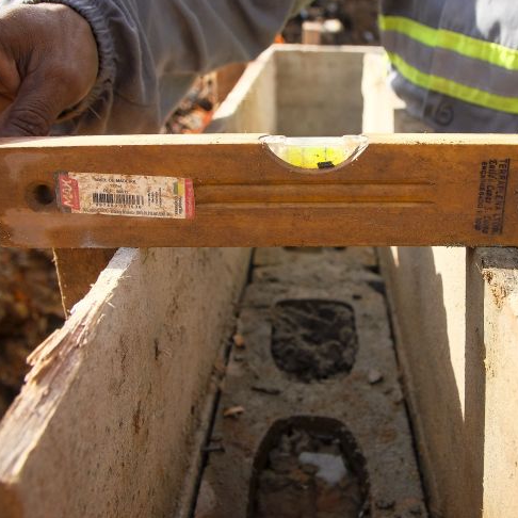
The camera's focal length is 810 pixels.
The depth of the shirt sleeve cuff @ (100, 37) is 18.0 in.
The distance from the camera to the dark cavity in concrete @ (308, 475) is 22.4 in.
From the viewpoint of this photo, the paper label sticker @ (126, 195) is 15.7 in away.
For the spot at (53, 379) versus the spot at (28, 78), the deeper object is the spot at (28, 78).
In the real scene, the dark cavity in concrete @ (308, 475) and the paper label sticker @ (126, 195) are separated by 10.4 in, point to point.
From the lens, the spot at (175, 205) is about 15.8 in away.
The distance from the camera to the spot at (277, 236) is 16.2 in.
